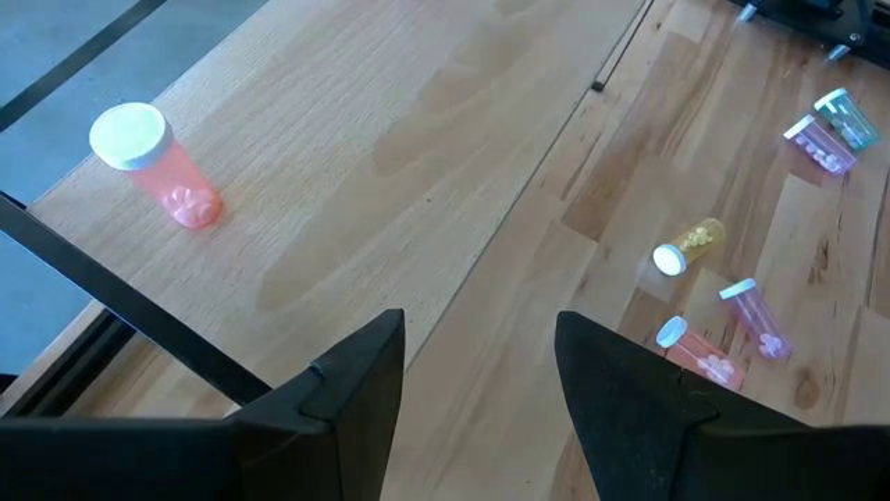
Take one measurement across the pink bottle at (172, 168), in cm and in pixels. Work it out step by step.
Physical size ~ 6.3 cm
Opposite edges: (104, 113), (221, 209)
Size in the image = sqrt((221 - 104)**2 + (209 - 113)**2) = 151 px
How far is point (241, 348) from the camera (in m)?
0.197
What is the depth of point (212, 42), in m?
1.490
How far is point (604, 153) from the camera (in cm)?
42.8
